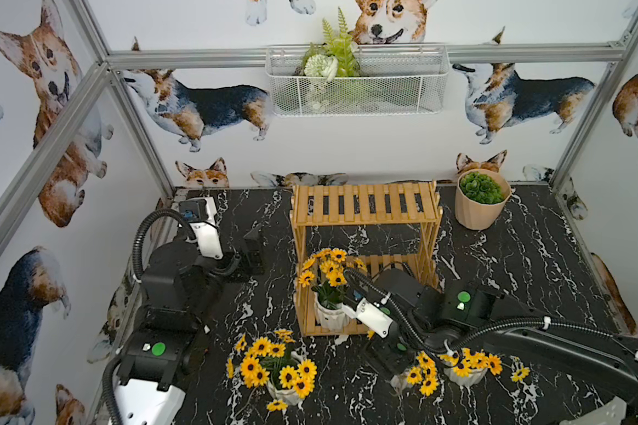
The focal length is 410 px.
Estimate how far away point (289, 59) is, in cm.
92.3
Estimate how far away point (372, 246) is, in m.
1.108
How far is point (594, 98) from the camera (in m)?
1.050
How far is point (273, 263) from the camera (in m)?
1.070
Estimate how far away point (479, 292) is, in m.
0.525
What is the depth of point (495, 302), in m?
0.512
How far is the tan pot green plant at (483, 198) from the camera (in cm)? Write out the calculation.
True size ≈ 16.7 cm
Endpoints: (483, 168), (483, 229)
Size in pixels = 229 - 168 = 61 px
Distance from the camera = focal length · true size / size in pixels = 410 · 16.7 / 61 = 112.2 cm
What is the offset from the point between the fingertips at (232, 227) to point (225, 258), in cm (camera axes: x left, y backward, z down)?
-1.6, 9.5, 4.4
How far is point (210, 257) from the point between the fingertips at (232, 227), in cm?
10.7
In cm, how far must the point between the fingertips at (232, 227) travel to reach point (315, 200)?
19.0
